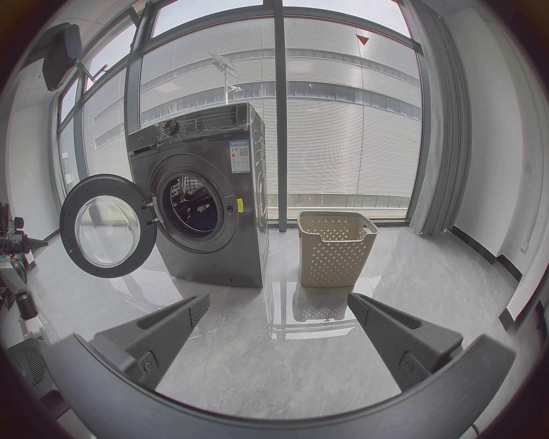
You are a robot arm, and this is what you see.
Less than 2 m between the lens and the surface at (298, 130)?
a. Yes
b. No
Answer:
a.
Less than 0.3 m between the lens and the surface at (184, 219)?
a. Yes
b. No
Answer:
b.
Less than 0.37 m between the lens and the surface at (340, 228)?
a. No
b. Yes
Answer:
a.
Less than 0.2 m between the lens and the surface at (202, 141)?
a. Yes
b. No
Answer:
b.
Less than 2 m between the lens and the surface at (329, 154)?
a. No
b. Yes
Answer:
b.
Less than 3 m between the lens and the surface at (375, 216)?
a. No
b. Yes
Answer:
b.
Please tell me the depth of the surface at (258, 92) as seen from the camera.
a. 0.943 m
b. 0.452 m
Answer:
a.
